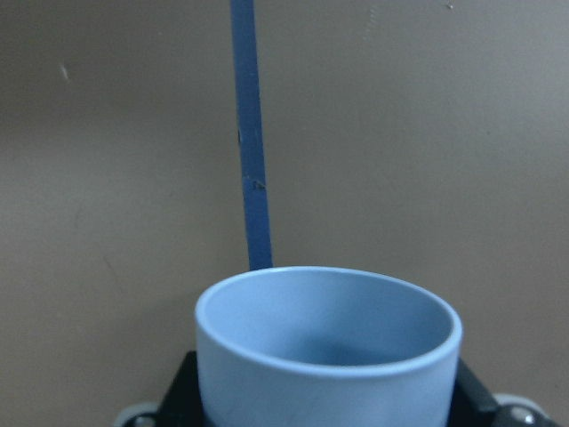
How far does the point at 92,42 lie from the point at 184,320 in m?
0.121

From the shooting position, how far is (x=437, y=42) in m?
0.182

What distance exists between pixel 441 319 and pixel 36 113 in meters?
0.181

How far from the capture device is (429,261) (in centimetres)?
18.2

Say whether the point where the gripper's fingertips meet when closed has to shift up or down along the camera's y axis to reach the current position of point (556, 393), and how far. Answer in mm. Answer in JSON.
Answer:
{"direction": "down", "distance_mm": 24}

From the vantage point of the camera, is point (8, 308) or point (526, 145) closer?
point (8, 308)

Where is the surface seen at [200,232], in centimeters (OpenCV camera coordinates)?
(-3.6, 0.7, 17.3)

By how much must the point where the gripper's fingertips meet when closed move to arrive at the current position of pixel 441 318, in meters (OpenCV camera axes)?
(0.049, -0.017, 0.001)

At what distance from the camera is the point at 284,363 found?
97 millimetres

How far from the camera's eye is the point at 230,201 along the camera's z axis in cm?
17.4

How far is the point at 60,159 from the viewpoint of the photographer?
16.7 cm

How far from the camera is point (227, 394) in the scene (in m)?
0.104

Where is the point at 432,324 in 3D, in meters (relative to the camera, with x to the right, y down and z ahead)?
(0.055, 0.041, 0.154)

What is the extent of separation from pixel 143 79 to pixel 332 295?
0.117 m

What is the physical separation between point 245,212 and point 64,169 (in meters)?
0.075

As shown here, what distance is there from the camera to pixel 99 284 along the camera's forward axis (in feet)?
0.554

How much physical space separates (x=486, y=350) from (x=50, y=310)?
0.616 ft

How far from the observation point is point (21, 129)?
166 mm

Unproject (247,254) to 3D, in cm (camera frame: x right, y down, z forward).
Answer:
(-1.6, 1.7, 17.4)

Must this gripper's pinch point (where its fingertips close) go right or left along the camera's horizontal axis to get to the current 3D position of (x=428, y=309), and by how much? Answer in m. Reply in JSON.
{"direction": "right", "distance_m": 0.045}

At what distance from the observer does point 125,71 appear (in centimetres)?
17.0

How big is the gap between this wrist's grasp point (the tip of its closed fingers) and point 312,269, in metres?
0.036

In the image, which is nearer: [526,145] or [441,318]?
[441,318]

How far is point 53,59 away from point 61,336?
11.3 cm
